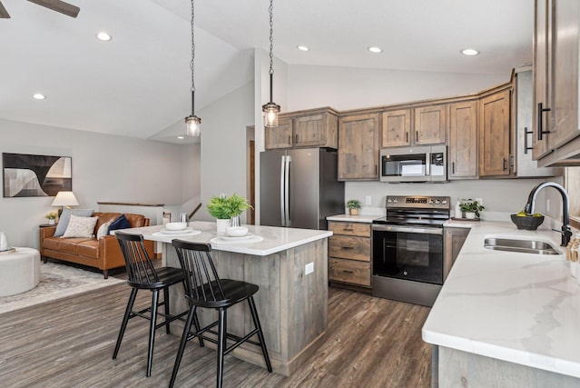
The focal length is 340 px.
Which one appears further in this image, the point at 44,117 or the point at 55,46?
the point at 44,117

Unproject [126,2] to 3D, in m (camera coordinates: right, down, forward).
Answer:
(-1.82, -2.13, 3.75)

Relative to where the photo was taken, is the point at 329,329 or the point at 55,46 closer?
the point at 329,329

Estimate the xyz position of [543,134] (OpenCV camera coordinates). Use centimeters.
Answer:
(102, -24, 135)

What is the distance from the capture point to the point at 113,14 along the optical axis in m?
3.89

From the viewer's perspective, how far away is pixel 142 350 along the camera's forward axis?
2674mm

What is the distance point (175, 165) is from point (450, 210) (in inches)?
257

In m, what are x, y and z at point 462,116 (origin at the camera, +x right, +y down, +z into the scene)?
(1.87, -0.84, 3.65)

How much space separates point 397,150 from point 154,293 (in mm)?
3034

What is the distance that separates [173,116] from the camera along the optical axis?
6.83 m

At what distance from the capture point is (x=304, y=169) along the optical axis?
426cm

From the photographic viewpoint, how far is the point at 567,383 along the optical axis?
2.48 ft

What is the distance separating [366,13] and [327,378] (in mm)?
2863

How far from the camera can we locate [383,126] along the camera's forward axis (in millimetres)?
4139

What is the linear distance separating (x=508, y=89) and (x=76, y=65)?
205 inches

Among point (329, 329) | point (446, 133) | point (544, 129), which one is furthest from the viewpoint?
point (446, 133)

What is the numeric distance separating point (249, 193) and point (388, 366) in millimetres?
4095

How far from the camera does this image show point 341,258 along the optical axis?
13.6 ft

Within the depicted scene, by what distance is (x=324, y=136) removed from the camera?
14.1 feet

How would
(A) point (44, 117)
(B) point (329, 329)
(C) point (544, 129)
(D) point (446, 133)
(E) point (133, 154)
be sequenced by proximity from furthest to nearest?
(E) point (133, 154) > (A) point (44, 117) > (D) point (446, 133) > (B) point (329, 329) > (C) point (544, 129)

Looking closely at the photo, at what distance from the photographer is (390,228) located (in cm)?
380

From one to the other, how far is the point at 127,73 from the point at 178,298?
366 cm

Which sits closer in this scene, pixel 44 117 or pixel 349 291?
pixel 349 291
